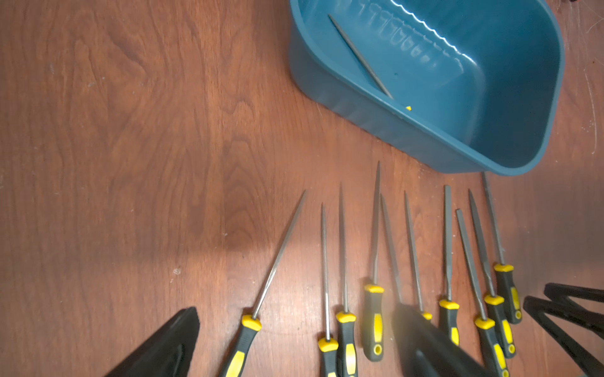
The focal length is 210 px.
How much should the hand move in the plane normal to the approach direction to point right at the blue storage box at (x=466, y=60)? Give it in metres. Aligning the claw with the blue storage box at (x=466, y=60) in the gripper's frame takes 0.19 metres right and 0.10 metres up.
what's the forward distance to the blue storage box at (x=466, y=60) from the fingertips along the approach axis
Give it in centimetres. The fingertips would draw even with the blue storage box at (x=466, y=60) after a forward move of 22 centimetres.
